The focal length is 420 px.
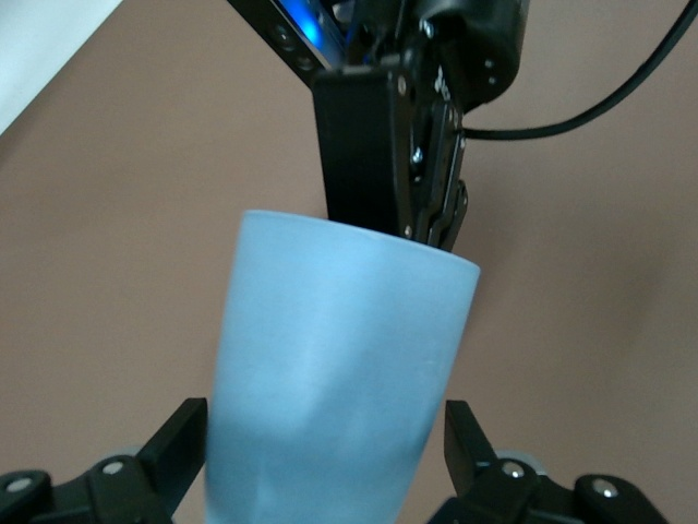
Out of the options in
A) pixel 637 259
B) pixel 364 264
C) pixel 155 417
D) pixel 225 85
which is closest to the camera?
pixel 364 264

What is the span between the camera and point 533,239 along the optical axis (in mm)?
438

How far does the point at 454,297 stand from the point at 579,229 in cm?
37.8

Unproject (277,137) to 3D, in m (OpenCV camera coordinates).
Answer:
(-0.081, -0.141, 0.458)

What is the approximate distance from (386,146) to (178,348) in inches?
13.77

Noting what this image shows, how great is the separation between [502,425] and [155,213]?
0.406 m

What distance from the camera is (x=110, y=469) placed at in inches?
4.09

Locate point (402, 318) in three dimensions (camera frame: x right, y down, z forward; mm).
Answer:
(14, 15, 120)

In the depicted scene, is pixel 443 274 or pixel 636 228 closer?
pixel 443 274

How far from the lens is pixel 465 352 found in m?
0.414

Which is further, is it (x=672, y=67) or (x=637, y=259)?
(x=672, y=67)

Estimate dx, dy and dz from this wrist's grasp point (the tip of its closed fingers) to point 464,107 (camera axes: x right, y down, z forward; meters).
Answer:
(0.064, -0.139, 0.038)

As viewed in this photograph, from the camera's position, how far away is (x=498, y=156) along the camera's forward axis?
45.7cm

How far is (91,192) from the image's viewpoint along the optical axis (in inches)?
17.40

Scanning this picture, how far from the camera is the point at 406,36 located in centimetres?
15.9

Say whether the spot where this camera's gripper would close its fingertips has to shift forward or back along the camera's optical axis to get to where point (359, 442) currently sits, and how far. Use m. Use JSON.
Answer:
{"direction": "back", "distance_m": 0.041}

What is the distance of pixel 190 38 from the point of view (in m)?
0.483

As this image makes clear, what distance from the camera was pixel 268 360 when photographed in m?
0.122

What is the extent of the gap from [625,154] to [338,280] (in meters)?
0.476

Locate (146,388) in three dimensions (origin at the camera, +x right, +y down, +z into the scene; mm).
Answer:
(-197, 116, 401)

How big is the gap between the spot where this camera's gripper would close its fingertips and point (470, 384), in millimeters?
277

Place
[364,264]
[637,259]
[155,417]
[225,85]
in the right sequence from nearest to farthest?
[364,264], [155,417], [637,259], [225,85]

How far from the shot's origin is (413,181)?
0.513 ft

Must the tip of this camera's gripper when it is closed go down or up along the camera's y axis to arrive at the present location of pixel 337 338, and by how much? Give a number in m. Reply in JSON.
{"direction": "up", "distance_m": 0.042}

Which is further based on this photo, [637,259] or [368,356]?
[637,259]

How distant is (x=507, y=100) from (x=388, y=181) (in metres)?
0.401

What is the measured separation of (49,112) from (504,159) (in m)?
0.501
